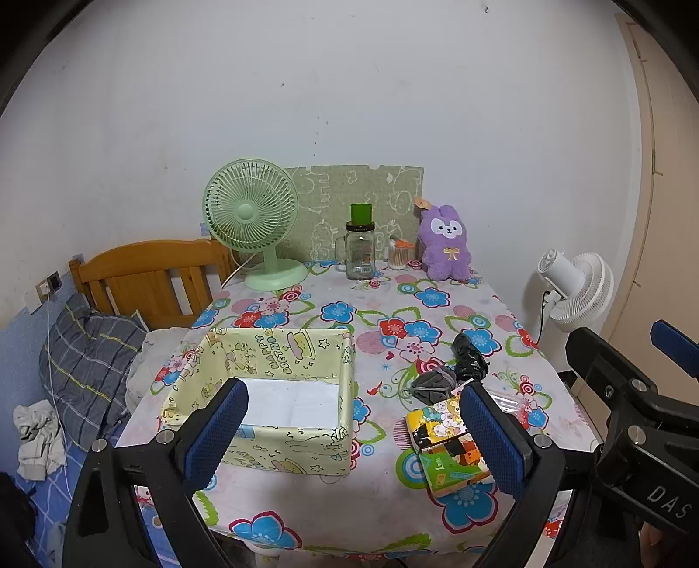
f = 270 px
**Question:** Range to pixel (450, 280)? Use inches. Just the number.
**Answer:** 26.7

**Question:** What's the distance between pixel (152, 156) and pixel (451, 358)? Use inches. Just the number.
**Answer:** 40.3

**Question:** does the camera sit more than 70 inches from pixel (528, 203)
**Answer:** nope

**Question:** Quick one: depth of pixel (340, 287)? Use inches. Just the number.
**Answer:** 25.7

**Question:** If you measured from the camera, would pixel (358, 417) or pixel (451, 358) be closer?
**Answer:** pixel (358, 417)

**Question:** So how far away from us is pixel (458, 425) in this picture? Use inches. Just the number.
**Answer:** 10.7

